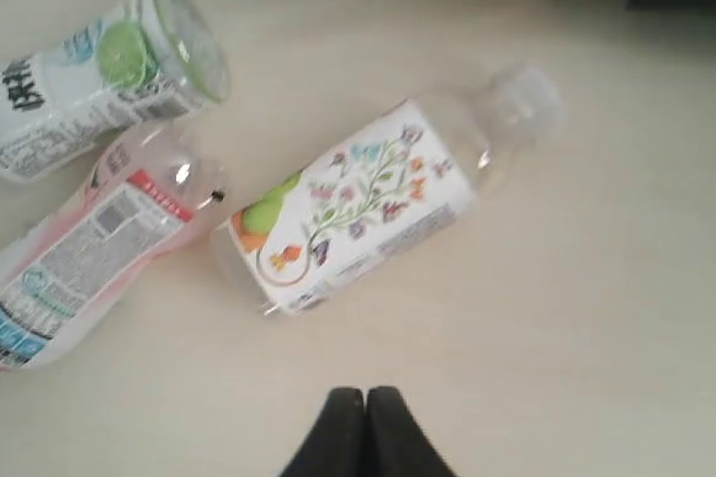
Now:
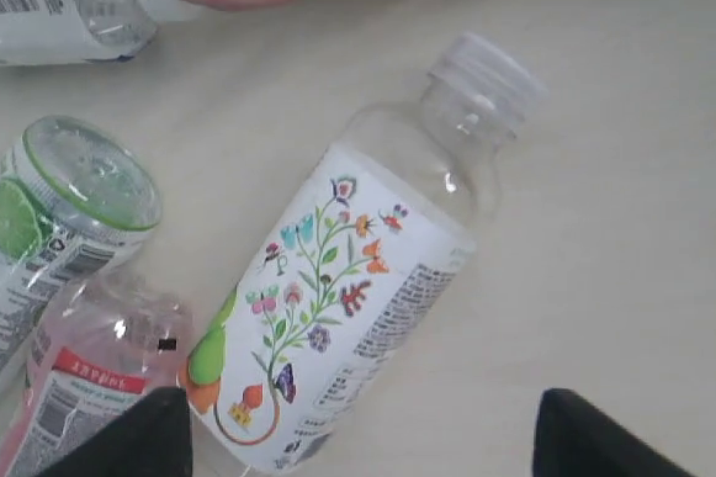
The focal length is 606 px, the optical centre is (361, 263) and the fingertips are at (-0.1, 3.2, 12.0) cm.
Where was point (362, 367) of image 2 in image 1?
[375, 261]
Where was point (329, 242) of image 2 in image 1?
[387, 167]
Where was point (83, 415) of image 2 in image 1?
[136, 224]
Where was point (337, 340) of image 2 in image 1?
[369, 235]
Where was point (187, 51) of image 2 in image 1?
out of view
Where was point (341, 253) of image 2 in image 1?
[394, 178]
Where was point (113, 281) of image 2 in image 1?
[180, 132]
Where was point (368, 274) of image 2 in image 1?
[408, 199]
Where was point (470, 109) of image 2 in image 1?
[514, 112]
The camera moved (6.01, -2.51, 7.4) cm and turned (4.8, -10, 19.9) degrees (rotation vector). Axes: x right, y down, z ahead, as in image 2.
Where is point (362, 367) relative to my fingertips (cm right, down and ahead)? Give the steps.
Match in image 1: (375, 261)
Lens distortion: small
With the camera's turn undone = (375, 261) rotated by (-4.8, 10, -19.9) degrees = (488, 288)
Shift in x = 488 − 362 = 126 px
Pixels from centre = 488 − 361 = 127 px
Depth = (focal length × move right − pixels from centre × move ahead) / shift = (606 × 6.01 − 127 × 7.4) / 126 = (3642.06 − 939.8) / 126 = 2702.26 / 126 = 21.4 cm
Right of the camera = (x − centre x) × depth / focal length = (362 − 361) × 21.4 / 606 = 0.0 cm
Down from the camera = (y − centre y) × depth / focal length = (367 − 263) × 21.4 / 606 = 3.7 cm
Offset = (right, down, depth) − fingertips = (0.0, 3.7, 21.4) − (-0.1, 3.2, 12.0) = (0.1, 0.5, 9.4) cm
Between the fingers? no
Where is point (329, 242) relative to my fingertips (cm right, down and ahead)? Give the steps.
Match in image 1: (387, 167)
Lens distortion: small
With the camera's turn undone = (387, 167) rotated by (-4.8, 10, -19.9) degrees = (466, 195)
Shift in x = 466 − 329 = 137 px
Pixels from centre = 466 − 361 = 105 px
Depth = (focal length × move right − pixels from centre × move ahead) / shift = (606 × 6.01 − 105 × 7.4) / 137 = (3642.06 − 777) / 137 = 2865.06 / 137 = 20.9 cm
Right of the camera = (x − centre x) × depth / focal length = (329 − 361) × 20.9 / 606 = -1.1 cm
Down from the camera = (y − centre y) × depth / focal length = (242 − 263) × 20.9 / 606 = -0.7 cm
Offset = (right, down, depth) − fingertips = (-1.1, -0.7, 20.9) − (-0.1, 3.2, 12.0) = (-1.0, -3.9, 8.9) cm
Between the fingers? no
